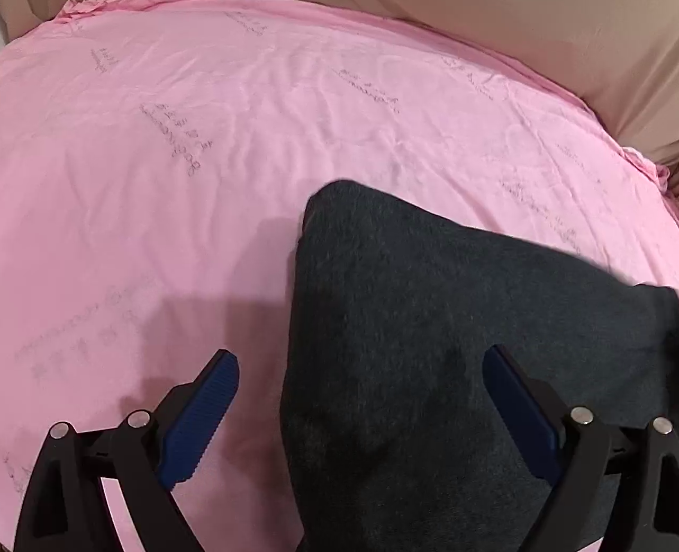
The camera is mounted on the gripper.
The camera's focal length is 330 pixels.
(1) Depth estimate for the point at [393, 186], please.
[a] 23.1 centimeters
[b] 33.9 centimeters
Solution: a
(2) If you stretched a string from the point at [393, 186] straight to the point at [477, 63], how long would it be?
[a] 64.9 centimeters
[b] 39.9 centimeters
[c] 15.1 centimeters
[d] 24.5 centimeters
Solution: b
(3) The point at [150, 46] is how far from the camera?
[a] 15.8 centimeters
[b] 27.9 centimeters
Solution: b
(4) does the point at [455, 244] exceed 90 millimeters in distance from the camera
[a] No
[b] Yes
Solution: b
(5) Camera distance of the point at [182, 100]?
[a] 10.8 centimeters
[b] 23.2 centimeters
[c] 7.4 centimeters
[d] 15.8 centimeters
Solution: b
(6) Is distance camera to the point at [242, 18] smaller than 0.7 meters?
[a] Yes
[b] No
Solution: a
